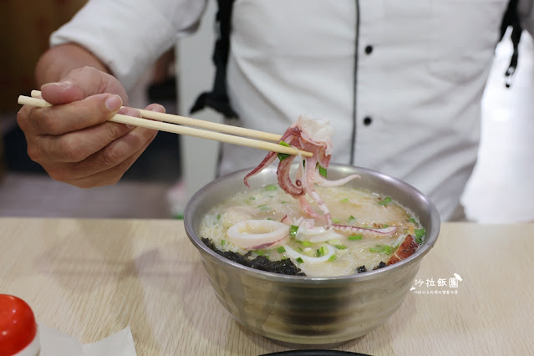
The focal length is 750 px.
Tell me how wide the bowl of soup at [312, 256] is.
about 155 mm

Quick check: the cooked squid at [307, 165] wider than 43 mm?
yes

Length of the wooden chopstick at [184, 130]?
about 202 mm

